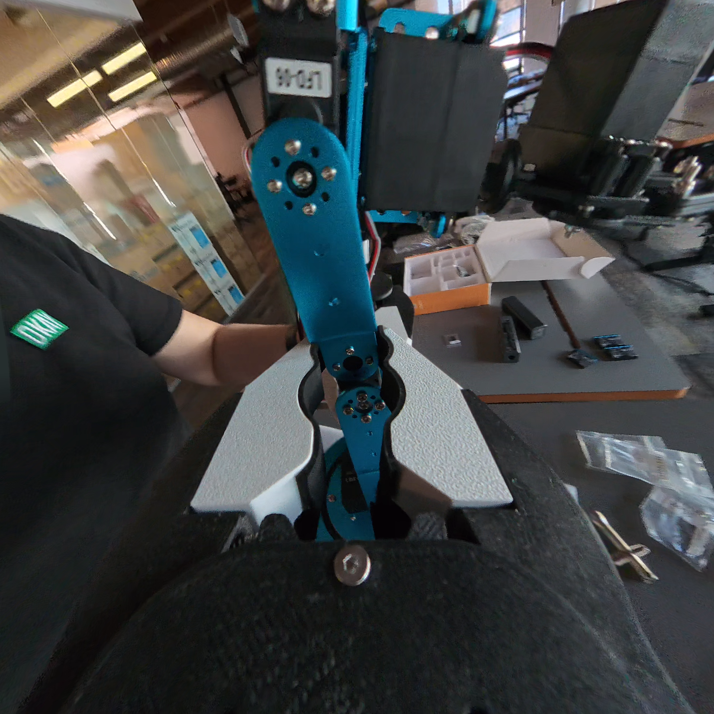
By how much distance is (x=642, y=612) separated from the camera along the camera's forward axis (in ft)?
0.65

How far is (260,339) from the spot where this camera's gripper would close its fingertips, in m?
0.26

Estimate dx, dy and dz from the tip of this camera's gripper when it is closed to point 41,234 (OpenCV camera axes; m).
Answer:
(-0.319, -0.112, 0.152)

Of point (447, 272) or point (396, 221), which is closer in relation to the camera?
point (396, 221)

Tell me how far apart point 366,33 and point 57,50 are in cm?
368.1

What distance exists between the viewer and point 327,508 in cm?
22.9

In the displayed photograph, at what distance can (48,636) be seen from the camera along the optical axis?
22.6 cm

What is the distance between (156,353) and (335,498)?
0.30 meters

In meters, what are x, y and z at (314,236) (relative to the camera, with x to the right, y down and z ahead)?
(-0.013, -0.037, 0.092)

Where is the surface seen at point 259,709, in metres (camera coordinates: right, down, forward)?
(-0.012, 0.044, 0.037)

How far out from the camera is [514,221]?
1.16m

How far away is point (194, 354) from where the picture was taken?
40.5 centimetres

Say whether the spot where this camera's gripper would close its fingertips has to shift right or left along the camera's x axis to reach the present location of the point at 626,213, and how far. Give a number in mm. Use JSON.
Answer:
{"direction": "right", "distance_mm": 89}

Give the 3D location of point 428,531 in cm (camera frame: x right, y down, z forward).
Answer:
(1.4, 3.4, 5.8)

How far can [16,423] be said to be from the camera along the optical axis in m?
0.23

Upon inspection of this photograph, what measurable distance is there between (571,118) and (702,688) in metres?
0.30

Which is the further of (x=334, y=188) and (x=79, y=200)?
(x=79, y=200)

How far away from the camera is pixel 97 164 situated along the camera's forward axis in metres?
2.24

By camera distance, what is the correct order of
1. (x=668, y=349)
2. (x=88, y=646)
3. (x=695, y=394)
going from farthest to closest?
(x=668, y=349), (x=695, y=394), (x=88, y=646)

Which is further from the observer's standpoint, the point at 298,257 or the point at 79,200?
the point at 79,200

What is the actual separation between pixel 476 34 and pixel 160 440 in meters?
0.40

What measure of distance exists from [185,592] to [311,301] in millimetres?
82

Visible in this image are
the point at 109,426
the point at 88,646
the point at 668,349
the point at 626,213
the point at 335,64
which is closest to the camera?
the point at 88,646

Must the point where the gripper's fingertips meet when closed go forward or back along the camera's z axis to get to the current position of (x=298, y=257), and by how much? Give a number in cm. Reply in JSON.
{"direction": "back", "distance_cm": 5.8}

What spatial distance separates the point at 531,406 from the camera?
332 mm

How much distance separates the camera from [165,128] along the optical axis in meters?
2.81

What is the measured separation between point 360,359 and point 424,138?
78mm
